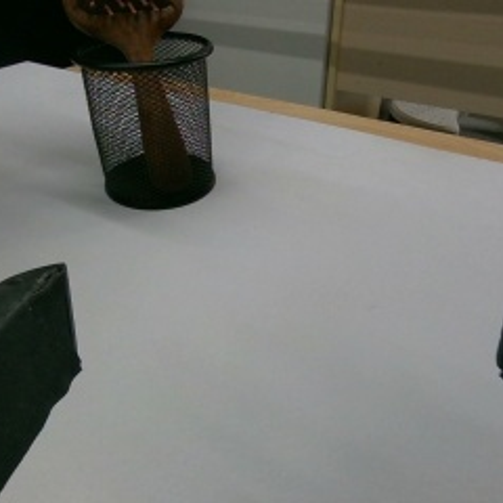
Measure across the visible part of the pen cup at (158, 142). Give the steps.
Physical size ~ 9.3 cm
Endpoints: (145, 64), (169, 206)
Size in pixels = sqrt((169 - 145)**2 + (206 - 64)**2) = 144 px
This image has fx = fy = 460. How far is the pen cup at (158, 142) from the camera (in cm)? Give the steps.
Distance from the camera = focal length * physical size / size in pixels = 460 * 9.3 / 144 = 29.7 cm
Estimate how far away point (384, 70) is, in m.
1.392
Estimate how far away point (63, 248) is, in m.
0.278
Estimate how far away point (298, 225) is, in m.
0.300
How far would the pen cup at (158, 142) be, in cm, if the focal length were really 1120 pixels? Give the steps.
Distance from the camera = focal length * physical size / size in pixels = 1120 * 9.3 / 144 = 72.3 cm
